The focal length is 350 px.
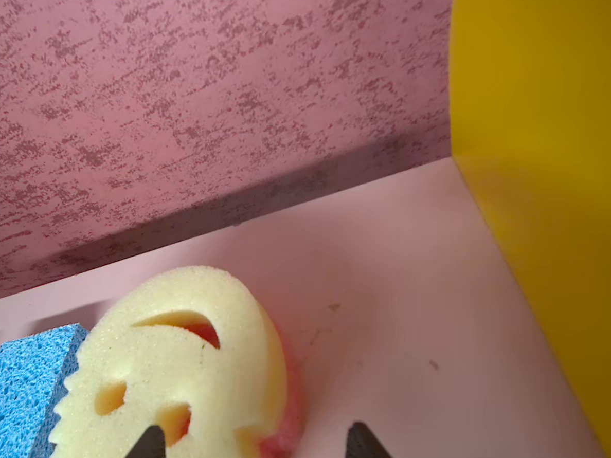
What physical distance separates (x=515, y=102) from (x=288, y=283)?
0.381 feet

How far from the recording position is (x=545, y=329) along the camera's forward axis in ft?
0.443

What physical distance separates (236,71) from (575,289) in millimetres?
261

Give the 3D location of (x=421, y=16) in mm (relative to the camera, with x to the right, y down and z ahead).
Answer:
(80, -143, 275)

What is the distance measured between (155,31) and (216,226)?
0.207 metres

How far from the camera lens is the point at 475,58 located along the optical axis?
0.455ft

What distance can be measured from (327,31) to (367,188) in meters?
0.135

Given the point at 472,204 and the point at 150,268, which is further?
the point at 150,268

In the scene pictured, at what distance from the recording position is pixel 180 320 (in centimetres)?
14.6

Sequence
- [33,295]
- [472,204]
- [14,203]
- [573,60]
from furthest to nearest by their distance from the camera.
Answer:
1. [14,203]
2. [33,295]
3. [472,204]
4. [573,60]

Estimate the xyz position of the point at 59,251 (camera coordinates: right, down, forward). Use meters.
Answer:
(-0.346, 0.029, 0.437)

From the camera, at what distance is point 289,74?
0.293 m

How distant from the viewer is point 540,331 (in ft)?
0.453

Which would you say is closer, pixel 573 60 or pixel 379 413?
pixel 573 60

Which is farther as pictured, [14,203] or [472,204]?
[14,203]

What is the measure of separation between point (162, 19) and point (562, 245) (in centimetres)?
27.6

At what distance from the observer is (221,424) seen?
108 millimetres

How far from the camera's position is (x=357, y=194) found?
0.688 feet

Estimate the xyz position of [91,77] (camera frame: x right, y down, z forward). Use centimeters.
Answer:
(-18.4, -12.1, 27.8)

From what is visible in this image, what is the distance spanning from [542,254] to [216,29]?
0.250 metres

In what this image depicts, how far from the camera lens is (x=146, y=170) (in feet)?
1.144

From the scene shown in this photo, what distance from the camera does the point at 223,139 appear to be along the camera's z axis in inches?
12.97

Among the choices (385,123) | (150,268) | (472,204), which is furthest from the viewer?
(385,123)
